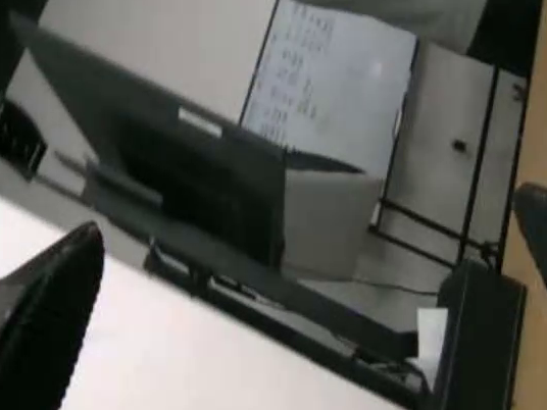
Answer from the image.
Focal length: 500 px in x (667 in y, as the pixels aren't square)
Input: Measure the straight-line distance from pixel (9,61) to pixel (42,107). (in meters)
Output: about 0.30 meters
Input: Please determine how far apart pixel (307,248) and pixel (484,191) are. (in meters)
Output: about 1.72 meters
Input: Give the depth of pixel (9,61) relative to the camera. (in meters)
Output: about 3.04 meters
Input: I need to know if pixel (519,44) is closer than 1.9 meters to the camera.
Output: yes
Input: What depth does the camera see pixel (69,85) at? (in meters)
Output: about 0.93 meters
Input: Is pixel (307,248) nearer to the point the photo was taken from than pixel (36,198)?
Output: yes
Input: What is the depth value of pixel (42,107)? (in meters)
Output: about 3.04 meters
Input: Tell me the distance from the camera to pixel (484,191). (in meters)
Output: about 3.24 meters
